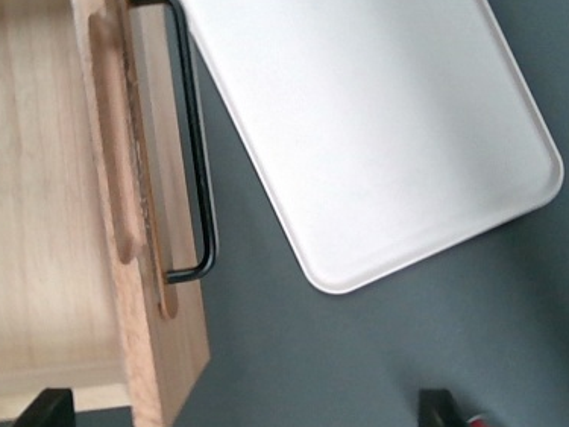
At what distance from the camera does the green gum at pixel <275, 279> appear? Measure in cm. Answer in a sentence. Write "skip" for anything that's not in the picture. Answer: skip
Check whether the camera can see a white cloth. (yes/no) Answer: No.
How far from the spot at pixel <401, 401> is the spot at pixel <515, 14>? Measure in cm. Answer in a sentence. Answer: They're about 40.2 cm apart.
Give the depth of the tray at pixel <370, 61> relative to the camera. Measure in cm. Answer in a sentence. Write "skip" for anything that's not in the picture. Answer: The depth is 58.0 cm.
